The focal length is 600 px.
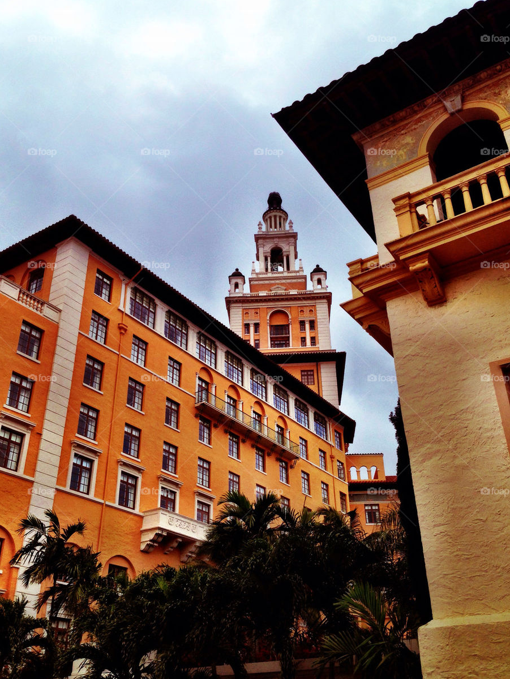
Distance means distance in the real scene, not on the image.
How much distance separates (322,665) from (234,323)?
56.9 meters

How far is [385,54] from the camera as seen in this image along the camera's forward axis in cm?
1097

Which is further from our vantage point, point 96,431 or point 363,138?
point 96,431

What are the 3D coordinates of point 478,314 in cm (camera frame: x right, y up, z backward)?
(319, 35, -858)

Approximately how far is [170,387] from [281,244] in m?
50.0

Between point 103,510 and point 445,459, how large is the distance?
21183mm

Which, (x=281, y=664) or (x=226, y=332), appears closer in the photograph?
(x=281, y=664)

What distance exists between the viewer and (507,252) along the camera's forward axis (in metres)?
8.76

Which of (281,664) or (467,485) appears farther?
(281,664)

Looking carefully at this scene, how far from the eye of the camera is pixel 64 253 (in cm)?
2988

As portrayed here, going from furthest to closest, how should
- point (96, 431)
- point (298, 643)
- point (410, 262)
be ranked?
1. point (96, 431)
2. point (298, 643)
3. point (410, 262)

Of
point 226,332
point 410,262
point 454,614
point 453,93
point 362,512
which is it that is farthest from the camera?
point 362,512

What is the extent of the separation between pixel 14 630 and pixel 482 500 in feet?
44.3

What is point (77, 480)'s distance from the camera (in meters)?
25.6

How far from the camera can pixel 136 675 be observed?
1217cm

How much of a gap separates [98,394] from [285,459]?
1721 cm

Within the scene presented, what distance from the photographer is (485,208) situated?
28.1ft

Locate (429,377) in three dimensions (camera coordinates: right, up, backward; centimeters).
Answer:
(247, -54, -849)

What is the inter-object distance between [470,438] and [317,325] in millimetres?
55898

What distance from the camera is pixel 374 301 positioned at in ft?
32.9

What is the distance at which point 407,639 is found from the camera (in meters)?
9.68

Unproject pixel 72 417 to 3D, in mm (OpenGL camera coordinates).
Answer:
(-7970, -3419, -26254)

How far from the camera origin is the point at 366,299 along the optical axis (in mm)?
10171
